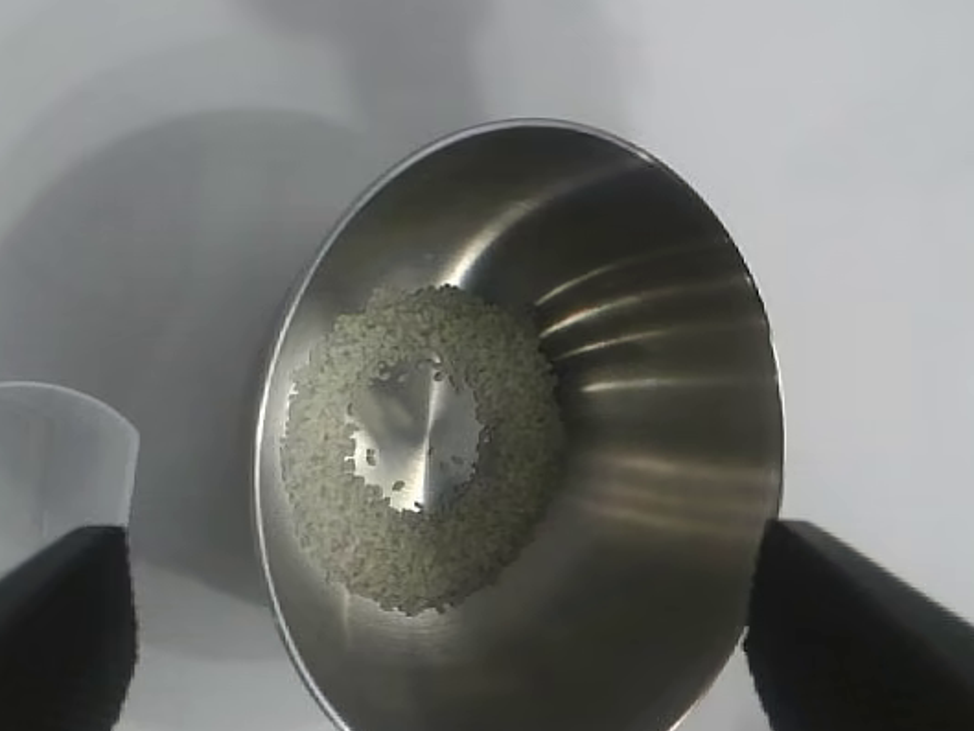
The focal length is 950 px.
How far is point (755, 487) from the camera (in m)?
0.34
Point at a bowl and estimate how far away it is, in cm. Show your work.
Pixel: (520, 695)
Edge pixels: (257, 445), (780, 480)
Size in pixels = sqrt((780 - 257)**2 + (480 - 445)**2) = 524 px
Physical size ~ 18.6 cm
Distance = focal length * physical size / size in pixels = 950 * 18.6 / 524 = 33.7 cm
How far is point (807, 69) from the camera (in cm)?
51.3
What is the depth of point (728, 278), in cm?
33.1
